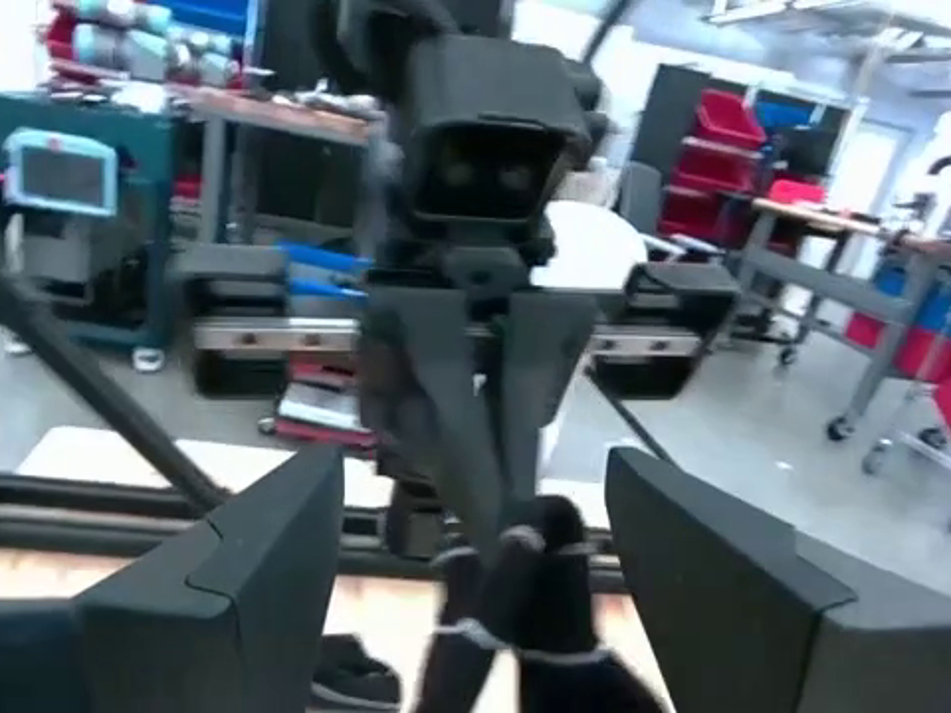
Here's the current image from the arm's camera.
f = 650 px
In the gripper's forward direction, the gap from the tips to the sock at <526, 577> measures 1.6 cm.
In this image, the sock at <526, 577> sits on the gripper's right.
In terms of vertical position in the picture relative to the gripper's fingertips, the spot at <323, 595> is further down.
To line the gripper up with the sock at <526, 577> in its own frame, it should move 1.2 cm to the right and 3.5 cm down.
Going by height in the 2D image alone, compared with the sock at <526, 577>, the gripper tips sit higher.
